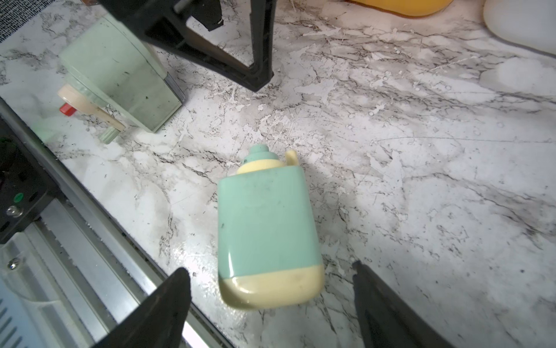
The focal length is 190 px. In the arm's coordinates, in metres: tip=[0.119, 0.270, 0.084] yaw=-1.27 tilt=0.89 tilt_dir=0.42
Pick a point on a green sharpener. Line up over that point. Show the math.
Green sharpener: at (267, 229)
Where the gripper would land: (272, 279)
Offset right in the picture ≈ -0.001 m
Offset up in the picture ≈ 0.022 m
Picture right, in the arm's axes = (cos(yaw), sin(yaw)) = (cos(-1.27), sin(-1.27)) = (0.296, -0.955)
Picture up, in the arm's axes = (-sin(yaw), cos(yaw)) = (0.955, 0.296)
Move = offset right × picture right + offset up × picture up = -0.001 × (0.296, -0.955) + 0.022 × (0.955, 0.296) = (0.021, 0.007) m
Target = tip + move = (0.119, 0.270) + (0.021, 0.007) = (0.140, 0.277) m
Distance to move = √(0.021² + 0.007²) = 0.022 m
Lined up already (within 0.02 m)? 0.022 ≥ 0.02, so no
